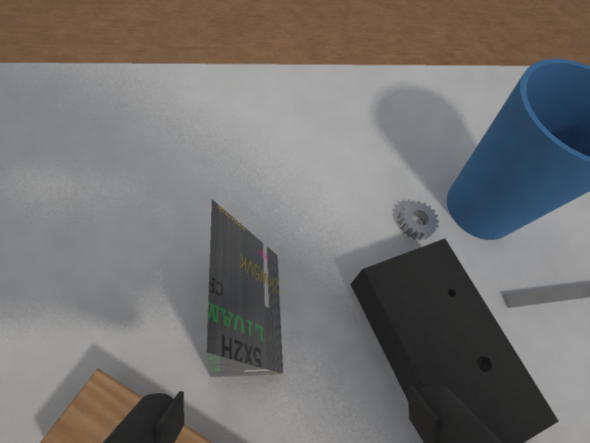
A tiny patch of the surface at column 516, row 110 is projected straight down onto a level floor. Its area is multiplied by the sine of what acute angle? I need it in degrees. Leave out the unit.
6
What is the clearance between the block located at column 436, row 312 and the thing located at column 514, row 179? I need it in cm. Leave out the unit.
3.0
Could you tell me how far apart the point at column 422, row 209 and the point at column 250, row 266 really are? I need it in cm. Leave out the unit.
11.9
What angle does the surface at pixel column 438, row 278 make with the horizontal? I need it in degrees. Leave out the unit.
0
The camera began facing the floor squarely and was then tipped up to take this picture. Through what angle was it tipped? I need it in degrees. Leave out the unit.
30
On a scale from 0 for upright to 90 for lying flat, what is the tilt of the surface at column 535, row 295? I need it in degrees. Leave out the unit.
90
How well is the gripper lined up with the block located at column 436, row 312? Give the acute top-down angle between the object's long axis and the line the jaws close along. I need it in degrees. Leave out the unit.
68
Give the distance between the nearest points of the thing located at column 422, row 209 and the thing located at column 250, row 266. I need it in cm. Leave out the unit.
7.9
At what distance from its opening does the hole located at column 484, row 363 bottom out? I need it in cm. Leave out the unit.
0.5
